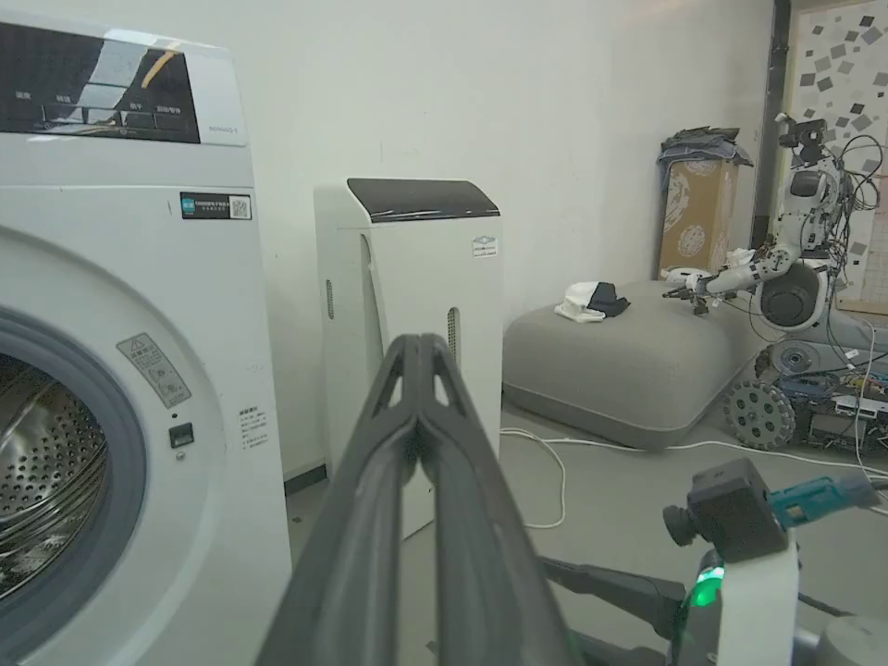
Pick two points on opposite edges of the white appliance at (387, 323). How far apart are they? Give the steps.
Real size ≈ 38.2 cm
Edge pixels: (323, 327), (502, 318)
Size in pixels = √((502 − 323)² + (327 − 318)²) = 179 px
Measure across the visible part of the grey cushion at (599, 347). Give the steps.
Real size ≈ 63.9 cm
Edge pixels: (517, 318), (721, 391)
Size in pixels = √((721 − 517)² + (391 − 318)²) = 217 px
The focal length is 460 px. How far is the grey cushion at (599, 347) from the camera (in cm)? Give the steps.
Depth = focal length × real size / size in pixels = 460 × 63.9 / 217 = 135.5 cm
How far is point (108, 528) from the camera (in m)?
0.42
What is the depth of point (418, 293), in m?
0.83
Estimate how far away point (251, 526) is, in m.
0.51
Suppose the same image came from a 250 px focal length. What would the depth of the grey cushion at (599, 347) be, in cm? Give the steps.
Depth = focal length × real size / size in pixels = 250 × 63.9 / 217 = 73.6 cm
